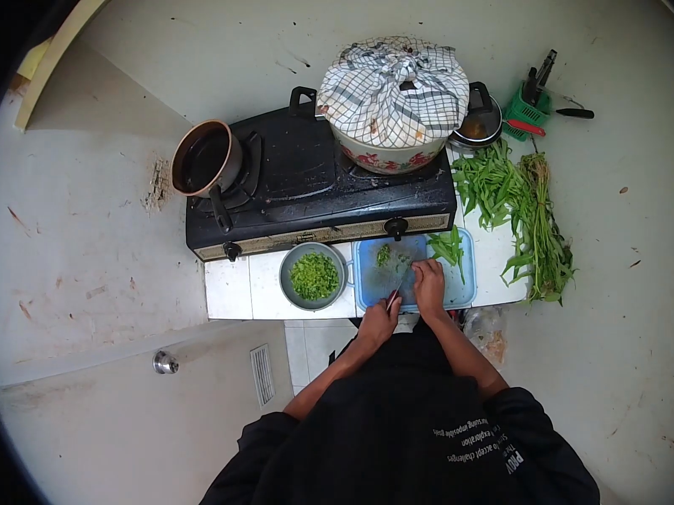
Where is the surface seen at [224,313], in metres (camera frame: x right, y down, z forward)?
(-0.352, 0.184, 0.737)

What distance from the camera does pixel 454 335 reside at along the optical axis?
0.44 meters

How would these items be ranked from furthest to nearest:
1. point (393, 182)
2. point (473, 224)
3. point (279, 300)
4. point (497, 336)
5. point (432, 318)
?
1. point (497, 336)
2. point (279, 300)
3. point (473, 224)
4. point (393, 182)
5. point (432, 318)

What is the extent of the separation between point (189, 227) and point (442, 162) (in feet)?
2.22

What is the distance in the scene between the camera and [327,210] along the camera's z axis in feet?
1.85

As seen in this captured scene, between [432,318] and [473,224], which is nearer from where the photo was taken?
[432,318]

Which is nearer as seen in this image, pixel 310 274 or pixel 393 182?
pixel 393 182

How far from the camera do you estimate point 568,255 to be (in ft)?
1.61

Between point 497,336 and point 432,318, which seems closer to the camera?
point 432,318

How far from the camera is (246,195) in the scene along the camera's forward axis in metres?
0.58

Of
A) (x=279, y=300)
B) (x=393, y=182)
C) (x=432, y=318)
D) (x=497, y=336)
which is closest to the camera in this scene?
(x=432, y=318)

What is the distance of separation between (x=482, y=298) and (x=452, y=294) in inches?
3.55

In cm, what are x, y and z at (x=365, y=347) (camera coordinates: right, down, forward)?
(5.5, 19.2, 49.4)

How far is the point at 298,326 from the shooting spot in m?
1.49

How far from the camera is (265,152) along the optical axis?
60.6 centimetres

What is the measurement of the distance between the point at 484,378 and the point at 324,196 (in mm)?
489

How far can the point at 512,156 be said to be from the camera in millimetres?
615

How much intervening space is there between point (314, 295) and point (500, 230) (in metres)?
0.53

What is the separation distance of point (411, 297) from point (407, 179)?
0.921 feet

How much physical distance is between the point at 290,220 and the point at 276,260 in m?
0.18

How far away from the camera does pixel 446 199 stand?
527 millimetres

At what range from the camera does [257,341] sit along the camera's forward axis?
1197 mm

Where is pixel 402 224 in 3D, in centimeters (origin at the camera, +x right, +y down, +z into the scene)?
(14.7, -6.4, 57.0)
